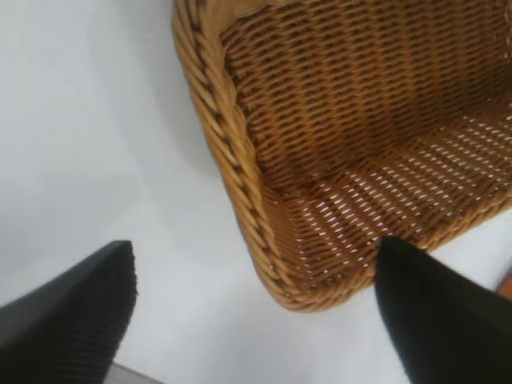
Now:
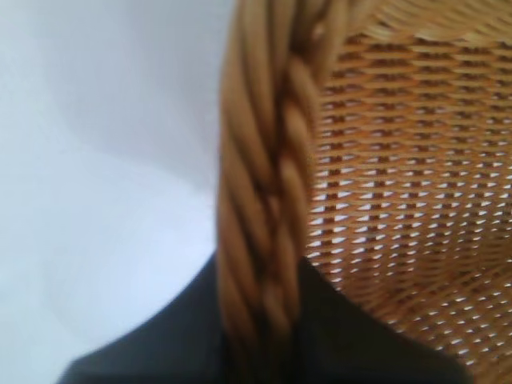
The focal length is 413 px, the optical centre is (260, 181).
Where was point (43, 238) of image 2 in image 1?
[134, 92]
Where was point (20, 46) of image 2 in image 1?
out of view
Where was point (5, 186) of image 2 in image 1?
[105, 44]
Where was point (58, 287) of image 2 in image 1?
[147, 139]
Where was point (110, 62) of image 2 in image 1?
out of view
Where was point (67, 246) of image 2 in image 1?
[152, 100]
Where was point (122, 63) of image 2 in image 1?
out of view
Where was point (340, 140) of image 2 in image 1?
out of view
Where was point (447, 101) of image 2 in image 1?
out of view
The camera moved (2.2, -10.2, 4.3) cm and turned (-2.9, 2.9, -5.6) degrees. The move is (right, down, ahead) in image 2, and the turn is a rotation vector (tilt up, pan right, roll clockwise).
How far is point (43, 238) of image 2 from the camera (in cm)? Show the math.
In image 1: (134, 92)
Lens distortion: small
Without the rotation = (134, 92) rotated by (2.9, -2.9, 5.6) degrees = (120, 55)
Disparity in y = 55 - 238 = -183 px
Pixels from centre = 55 - 181 = -126 px
Depth = (focal length * move down - pixels from centre * move ahead) / disparity = (413 * (-10.2) - (-126) * 4.3) / (-183) = (-4212.6 - (-541.8)) / (-183) = -3670.8 / (-183) = 20.1 cm
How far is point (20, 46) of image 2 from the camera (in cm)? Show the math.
In image 1: out of view, so can't triangulate
Depth by eye: about 16.9 cm
